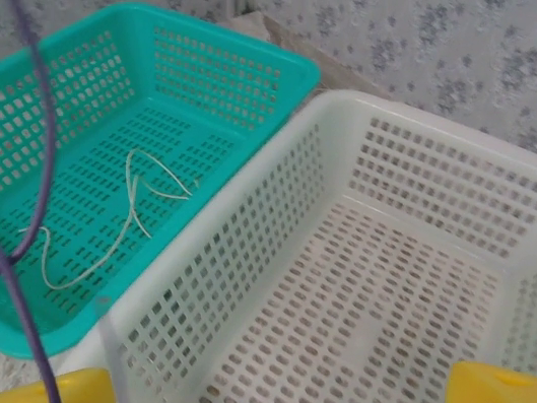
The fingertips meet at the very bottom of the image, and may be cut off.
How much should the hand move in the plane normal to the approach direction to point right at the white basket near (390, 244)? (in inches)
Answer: The sideways and vertical offset from the gripper's axis to the white basket near (390, 244) is 4.4in right and 4.0in down.
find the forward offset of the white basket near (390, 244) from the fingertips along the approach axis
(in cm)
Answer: 27.4cm from the fingertips.
